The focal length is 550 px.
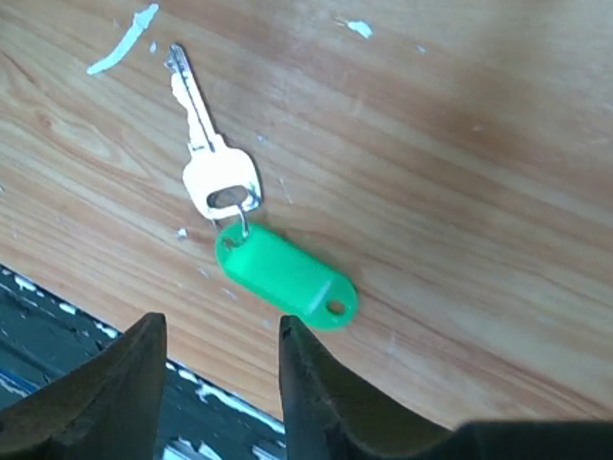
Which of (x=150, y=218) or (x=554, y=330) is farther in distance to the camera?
(x=150, y=218)

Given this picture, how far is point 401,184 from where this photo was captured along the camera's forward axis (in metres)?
0.153

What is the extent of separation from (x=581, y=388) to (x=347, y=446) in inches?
4.82

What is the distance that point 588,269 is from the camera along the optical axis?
0.146 meters

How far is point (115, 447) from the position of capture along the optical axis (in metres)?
0.085

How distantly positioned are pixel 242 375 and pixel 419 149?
106 mm

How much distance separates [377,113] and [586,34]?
0.048 m

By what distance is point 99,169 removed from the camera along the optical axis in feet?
0.603

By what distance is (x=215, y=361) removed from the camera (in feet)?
0.664

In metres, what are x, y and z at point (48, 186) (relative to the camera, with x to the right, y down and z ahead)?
(-0.095, -0.016, 0.195)

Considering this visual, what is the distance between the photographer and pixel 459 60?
0.447ft

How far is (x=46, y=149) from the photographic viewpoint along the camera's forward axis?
188 mm

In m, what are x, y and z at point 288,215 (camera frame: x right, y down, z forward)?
(-0.006, -0.004, 0.168)

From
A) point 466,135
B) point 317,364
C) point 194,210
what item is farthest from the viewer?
point 194,210

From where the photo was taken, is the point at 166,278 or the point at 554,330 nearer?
the point at 554,330

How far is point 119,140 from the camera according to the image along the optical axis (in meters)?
0.176

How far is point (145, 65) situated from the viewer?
6.40 inches

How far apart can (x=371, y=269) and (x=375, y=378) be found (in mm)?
40

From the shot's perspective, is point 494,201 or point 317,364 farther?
point 494,201

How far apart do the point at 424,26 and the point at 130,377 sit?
0.339ft

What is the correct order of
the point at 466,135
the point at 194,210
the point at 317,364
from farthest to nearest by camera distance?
the point at 194,210 > the point at 466,135 > the point at 317,364

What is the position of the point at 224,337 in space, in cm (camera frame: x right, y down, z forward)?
(-3.0, 3.9, 19.6)
